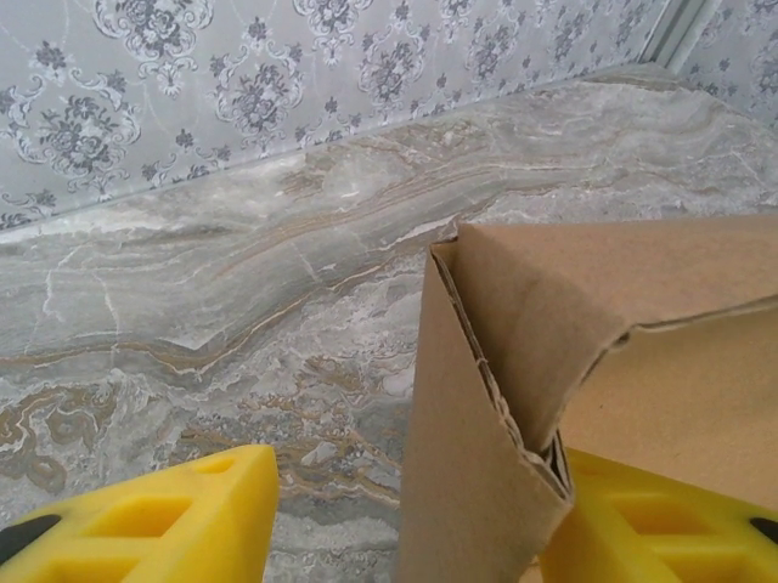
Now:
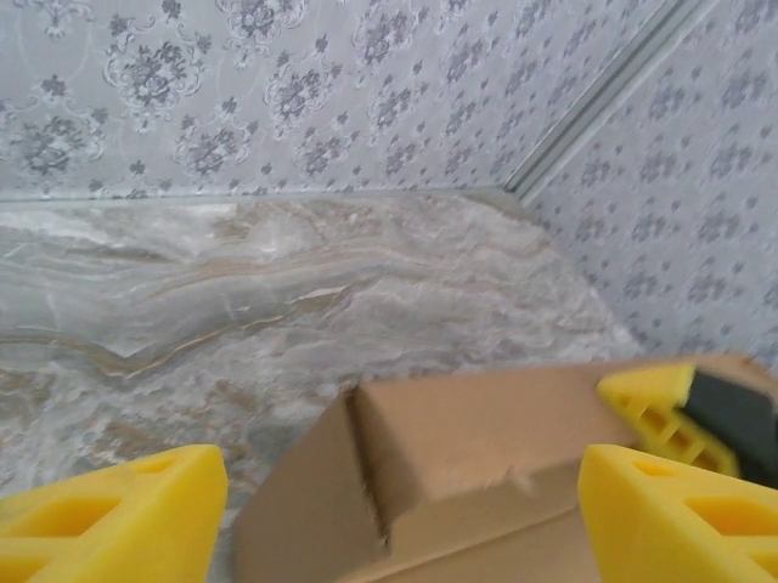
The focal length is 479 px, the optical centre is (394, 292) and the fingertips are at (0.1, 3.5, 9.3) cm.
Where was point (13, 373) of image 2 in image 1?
[74, 389]
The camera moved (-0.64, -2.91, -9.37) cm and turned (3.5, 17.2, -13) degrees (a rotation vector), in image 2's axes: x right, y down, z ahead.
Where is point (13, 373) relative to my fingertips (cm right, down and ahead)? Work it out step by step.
Same point in image 1: (74, 389)
Lens distortion: small
With the camera's turn undone = (74, 389) rotated by (-3.5, -17.2, 13) degrees = (-227, 336)
Parallax in x = -227 - 13 = -240 px
Pixels from centre = -227 - 394 = -621 px
Depth = (focal length * move right - pixels from centre * move ahead) / parallax = (479 * (-0.64) - (-621) * (-9.37)) / (-240) = (-306.56 - 5818.77) / (-240) = -6125.33 / (-240) = 25.5 cm
Right of the camera ~ -20.6 cm
Down from the camera ~ 4.4 cm
From the fingertips = (right, down, depth) - fingertips = (-20.6, 4.4, 25.5) - (0.1, 3.5, 9.3) = (-20.7, 0.9, 16.2) cm
Between the fingers? no
